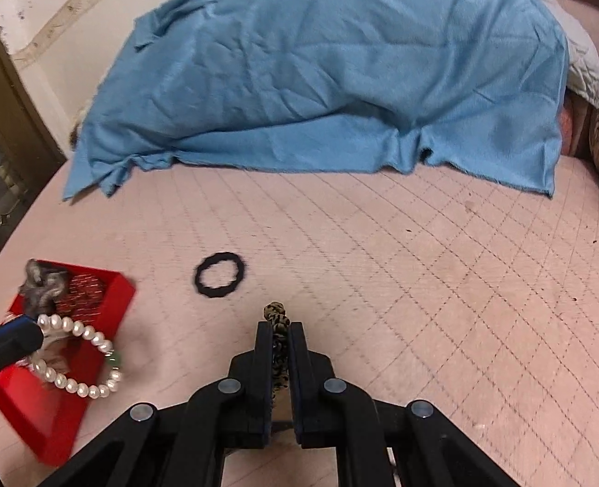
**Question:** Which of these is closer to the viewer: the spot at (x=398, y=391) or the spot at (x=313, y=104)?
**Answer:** the spot at (x=398, y=391)

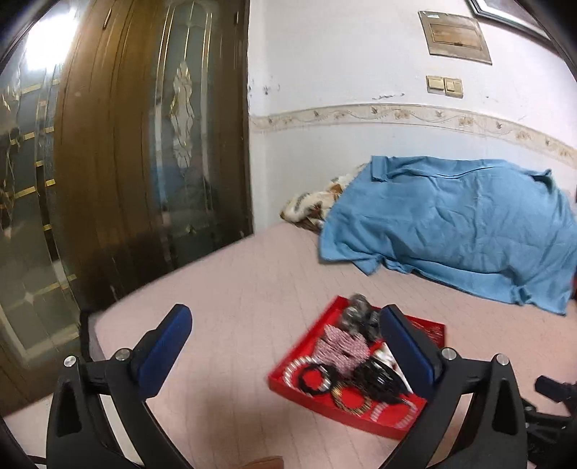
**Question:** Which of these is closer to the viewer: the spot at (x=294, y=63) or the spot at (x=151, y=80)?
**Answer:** the spot at (x=151, y=80)

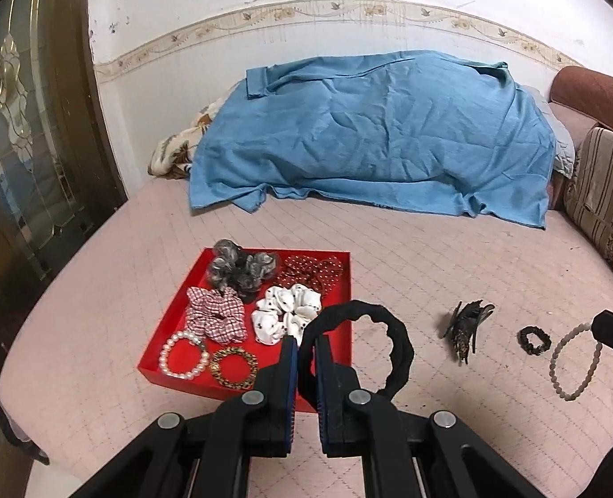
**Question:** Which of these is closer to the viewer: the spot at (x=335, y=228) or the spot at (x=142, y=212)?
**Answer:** the spot at (x=335, y=228)

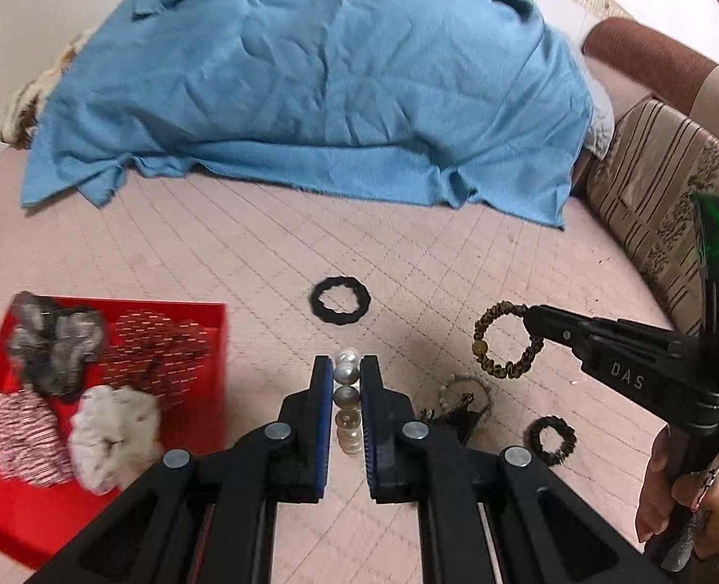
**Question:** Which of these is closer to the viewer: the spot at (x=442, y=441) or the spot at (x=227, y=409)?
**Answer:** the spot at (x=442, y=441)

